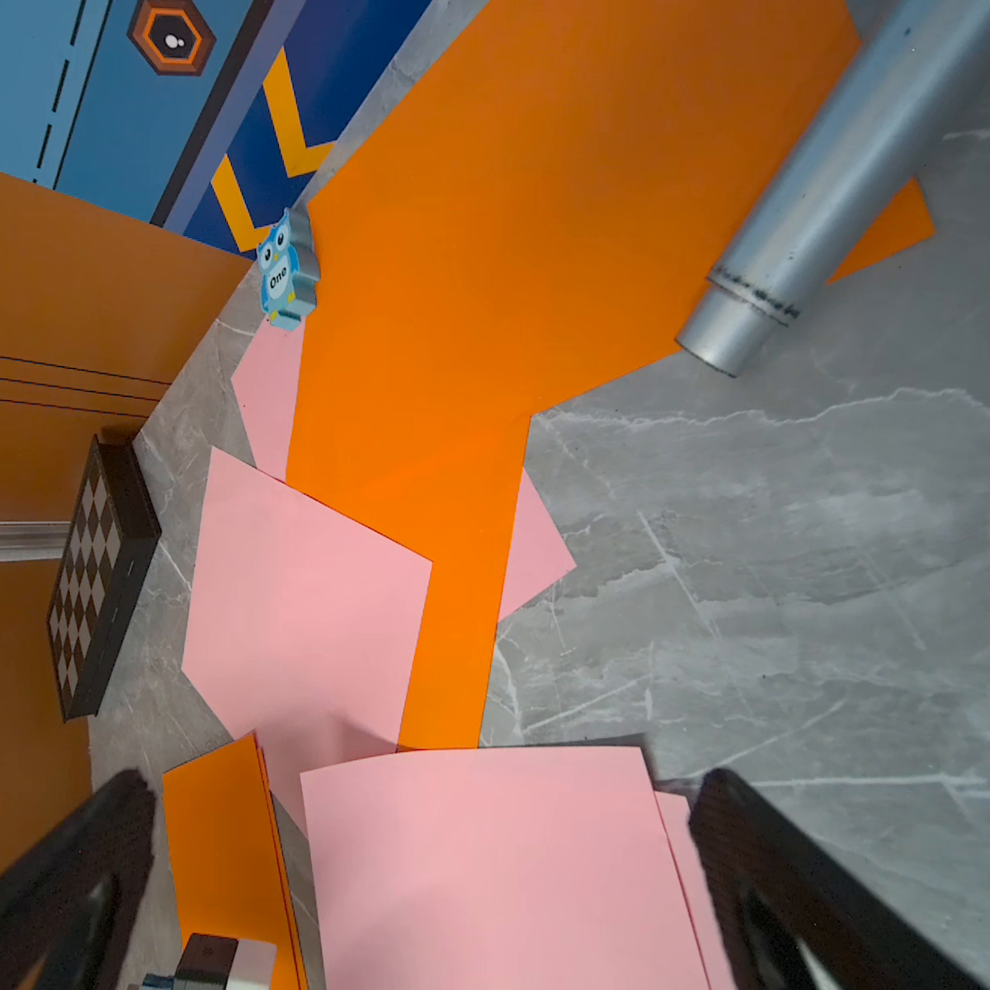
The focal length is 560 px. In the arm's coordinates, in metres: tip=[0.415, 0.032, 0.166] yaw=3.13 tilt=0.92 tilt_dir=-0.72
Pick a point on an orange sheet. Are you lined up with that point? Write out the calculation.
Orange sheet: pixel (525, 224)
Where the gripper would land, going straight down: (727, 659)
Offset right in the picture ≈ -0.084 m
Offset up in the picture ≈ 0.185 m
Picture right, in the arm's axes = (cos(yaw), sin(yaw)) = (cos(3.13), sin(3.13)) = (-1.000, 0.012)
Picture up, in the arm's axes = (-sin(yaw), cos(yaw)) = (-0.012, -1.000)
Move = offset right × picture right + offset up × picture up = -0.084 × (-1.000, 0.012) + 0.185 × (-0.012, -1.000) = (0.082, -0.186) m
New position = tip + move = (0.415, 0.032) + (0.082, -0.186) = (0.497, -0.154) m
Distance to move = √(0.082² + (-0.186)²) = 0.203 m
Lined up (within 0.02 m)? 0.203 ≥ 0.02, so no
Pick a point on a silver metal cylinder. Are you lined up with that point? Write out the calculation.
Silver metal cylinder: pixel (927, 59)
Where the gripper would land, going straight down: (727, 659)
Offset right in the picture ≈ 0.065 m
Offset up in the picture ≈ 0.161 m
Picture right, in the arm's axes = (cos(yaw), sin(yaw)) = (cos(3.13), sin(3.13)) = (-1.000, 0.012)
Picture up, in the arm's axes = (-sin(yaw), cos(yaw)) = (-0.012, -1.000)
Move = offset right × picture right + offset up × picture up = 0.065 × (-1.000, 0.012) + 0.161 × (-0.012, -1.000) = (-0.067, -0.160) m
New position = tip + move = (0.415, 0.032) + (-0.067, -0.160) = (0.348, -0.128) m
Distance to move = √((-0.067)² + (-0.160)²) = 0.173 m
Lined up (within 0.02 m)? 0.173 ≥ 0.02, so no
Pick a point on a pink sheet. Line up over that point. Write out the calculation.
Pink sheet: pixel (305, 613)
Where the gripper would land, going straight down: (727, 659)
Offset right in the picture ≈ -0.277 m
Offset up in the picture ≈ -0.011 m (measured in the arm's xy plane; from this camera angle, the point appears above the landing spot)
Picture right, in the arm's axes = (cos(yaw), sin(yaw)) = (cos(3.13), sin(3.13)) = (-1.000, 0.012)
Picture up, in the arm's axes = (-sin(yaw), cos(yaw)) = (-0.012, -1.000)
Move = offset right × picture right + offset up × picture up = -0.277 × (-1.000, 0.012) + (-0.011) × (-0.012, -1.000) = (0.277, 0.008) m
New position = tip + move = (0.415, 0.032) + (0.277, 0.008) = (0.692, 0.040) m
Distance to move = √(0.277² + 0.008²) = 0.277 m
Lined up before moving (within 0.02 m)? 0.277 ≥ 0.02, so no
